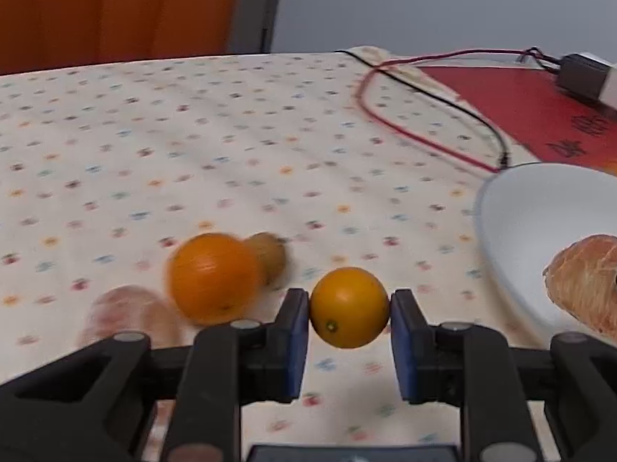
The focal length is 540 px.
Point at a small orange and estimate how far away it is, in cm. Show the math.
Location: (349, 306)
Endpoints: (349, 267), (349, 349)
Apparent span = 349 - 267 = 82 px
Real span: about 2.4 cm
Distance = focal length * real span / apparent span = 540 * 2.4 / 82 = 15.8 cm
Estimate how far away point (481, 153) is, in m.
0.440
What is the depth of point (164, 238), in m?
0.280
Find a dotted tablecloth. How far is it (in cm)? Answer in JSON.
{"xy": [37, 156], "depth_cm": 31.4}
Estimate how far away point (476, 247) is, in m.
0.328
